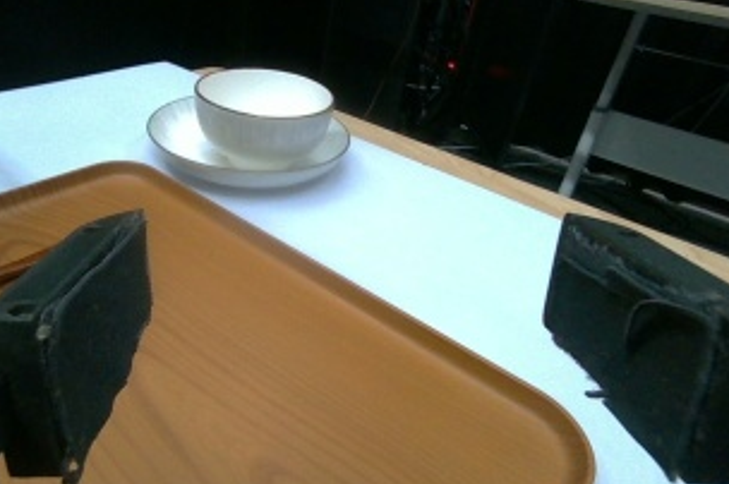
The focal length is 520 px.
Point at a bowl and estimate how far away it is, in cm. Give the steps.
Position in the image: (281, 128)
Opposite edges: (197, 119), (329, 119)
Apparent span = 329 − 197 = 132 px
Physical span ≈ 10.4 cm
Distance from the camera = focal length × physical span ÷ apparent span = 520 × 10.4 ÷ 132 = 41.0 cm
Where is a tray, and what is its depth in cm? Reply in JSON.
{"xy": [298, 401], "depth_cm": 25.3}
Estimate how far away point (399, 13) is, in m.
1.650
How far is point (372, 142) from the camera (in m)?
0.589
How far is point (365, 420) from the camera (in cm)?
24.8
